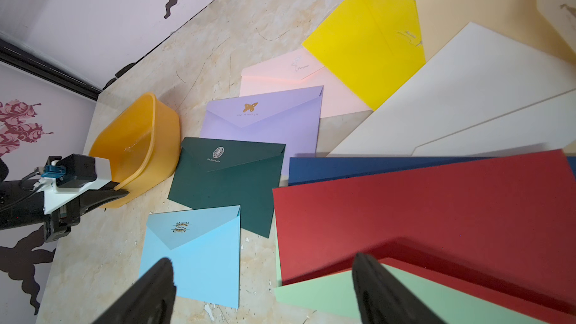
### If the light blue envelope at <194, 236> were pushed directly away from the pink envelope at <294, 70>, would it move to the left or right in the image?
Left.

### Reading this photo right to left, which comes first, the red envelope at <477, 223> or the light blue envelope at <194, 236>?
The red envelope.

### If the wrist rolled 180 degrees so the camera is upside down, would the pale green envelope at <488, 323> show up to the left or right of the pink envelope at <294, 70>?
Left.

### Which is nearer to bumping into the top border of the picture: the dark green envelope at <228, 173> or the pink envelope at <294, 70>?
The pink envelope.

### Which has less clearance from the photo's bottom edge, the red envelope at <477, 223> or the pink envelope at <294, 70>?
The red envelope.

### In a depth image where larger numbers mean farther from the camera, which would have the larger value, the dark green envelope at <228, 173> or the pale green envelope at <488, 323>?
The dark green envelope.

